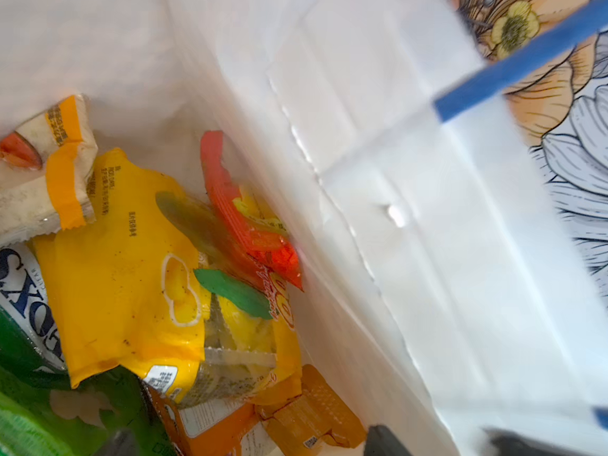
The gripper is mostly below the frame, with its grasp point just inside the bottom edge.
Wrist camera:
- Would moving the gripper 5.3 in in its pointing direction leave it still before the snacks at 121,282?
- no
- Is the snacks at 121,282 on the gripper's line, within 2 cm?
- no
